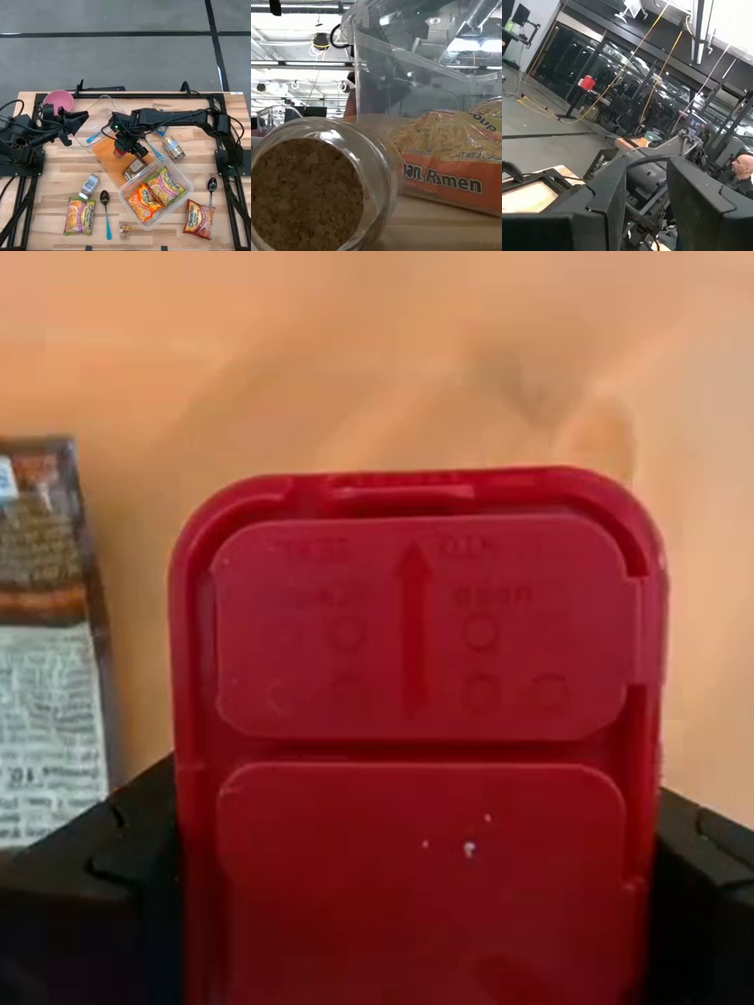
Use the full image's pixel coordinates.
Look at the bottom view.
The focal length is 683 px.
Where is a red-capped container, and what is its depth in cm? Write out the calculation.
Position in the image: (417, 744)
Edge pixels: (176, 735), (656, 735)
Size in pixels = 656 - 176 = 480 px
Real size: about 4.6 cm
Distance from the camera = focal length * real size / size in pixels = 683 * 4.6 / 480 = 6.5 cm
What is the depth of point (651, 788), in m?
0.07
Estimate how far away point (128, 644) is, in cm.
19.0
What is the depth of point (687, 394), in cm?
20.8
